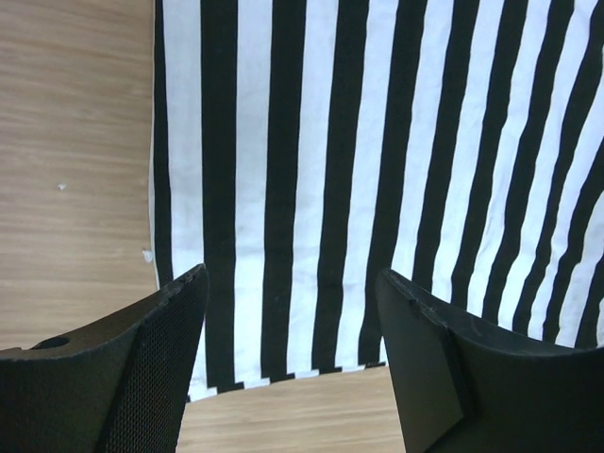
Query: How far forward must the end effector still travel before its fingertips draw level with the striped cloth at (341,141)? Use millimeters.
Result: 111 millimeters
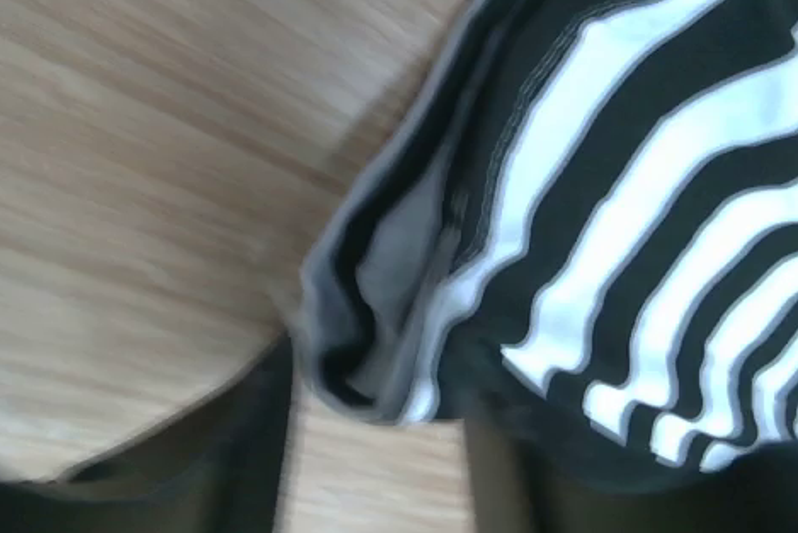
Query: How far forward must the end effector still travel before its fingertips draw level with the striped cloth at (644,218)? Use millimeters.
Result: 31 millimeters
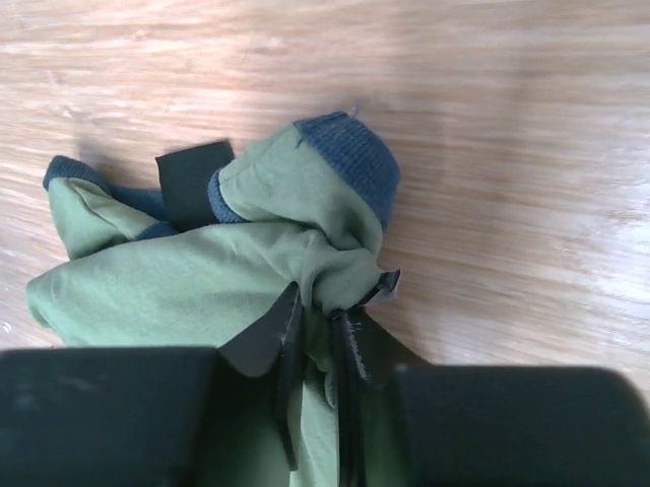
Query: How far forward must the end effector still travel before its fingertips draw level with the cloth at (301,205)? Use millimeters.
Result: 5 millimeters
